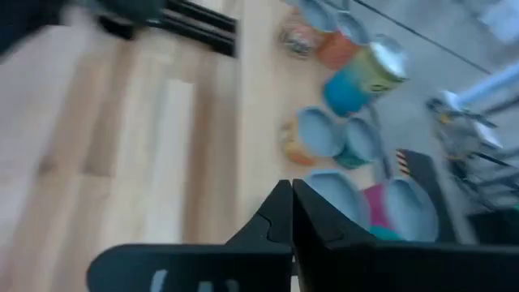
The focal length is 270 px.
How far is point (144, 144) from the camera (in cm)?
37.7
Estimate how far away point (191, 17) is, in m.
0.484
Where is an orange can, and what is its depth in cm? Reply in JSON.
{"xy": [346, 40], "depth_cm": 37.1}
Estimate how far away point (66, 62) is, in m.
0.367
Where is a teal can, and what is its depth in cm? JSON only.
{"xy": [361, 152], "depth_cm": 32.7}
